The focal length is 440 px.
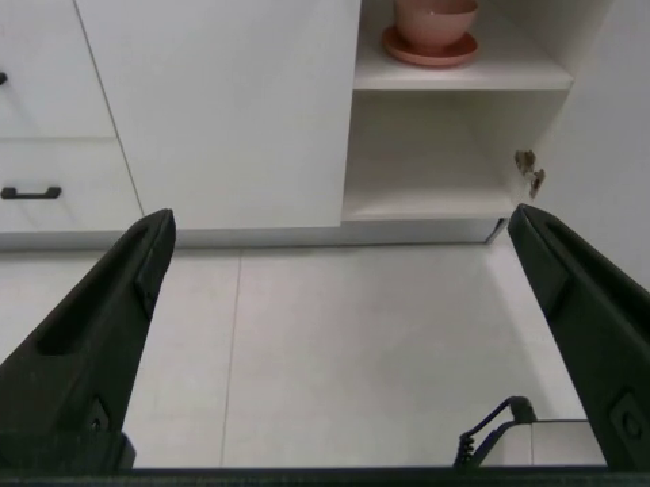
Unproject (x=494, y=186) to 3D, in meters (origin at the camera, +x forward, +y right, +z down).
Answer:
(1.000, 0.378, -0.126)

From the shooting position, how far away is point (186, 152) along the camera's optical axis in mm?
772

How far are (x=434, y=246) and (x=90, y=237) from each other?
0.753 metres

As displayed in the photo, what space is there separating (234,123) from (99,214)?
0.338m

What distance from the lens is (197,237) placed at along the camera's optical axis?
978mm

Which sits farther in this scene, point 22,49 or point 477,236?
point 477,236

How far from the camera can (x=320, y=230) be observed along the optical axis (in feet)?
3.243

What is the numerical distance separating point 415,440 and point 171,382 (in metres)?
0.428

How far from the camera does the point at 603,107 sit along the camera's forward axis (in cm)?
70.8

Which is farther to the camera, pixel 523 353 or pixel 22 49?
pixel 523 353

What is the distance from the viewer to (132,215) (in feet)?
2.784

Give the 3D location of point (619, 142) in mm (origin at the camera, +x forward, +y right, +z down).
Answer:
(683, 444, -151)

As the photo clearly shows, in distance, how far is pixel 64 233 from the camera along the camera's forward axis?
940mm

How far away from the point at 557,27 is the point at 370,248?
540 mm

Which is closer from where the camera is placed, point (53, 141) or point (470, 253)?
point (53, 141)

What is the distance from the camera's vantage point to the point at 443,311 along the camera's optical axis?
90.7cm

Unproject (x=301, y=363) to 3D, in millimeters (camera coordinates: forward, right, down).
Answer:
(815, -41, 220)

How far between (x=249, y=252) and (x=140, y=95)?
1.322ft

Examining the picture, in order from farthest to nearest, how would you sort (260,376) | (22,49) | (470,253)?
(470,253), (260,376), (22,49)

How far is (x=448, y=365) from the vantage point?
826 millimetres

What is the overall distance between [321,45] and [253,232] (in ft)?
1.430

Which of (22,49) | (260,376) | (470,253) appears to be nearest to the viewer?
(22,49)

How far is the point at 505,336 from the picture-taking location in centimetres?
87.3
